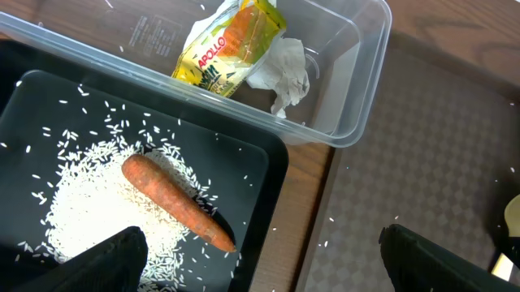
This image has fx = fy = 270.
side offset from the jaws to the black tray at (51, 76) (mm)	199 left
side offset from the jaws to the carrot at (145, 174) (mm)	100 left
the black tray offset above or below gripper aim (wrist camera) (mm)	23 up
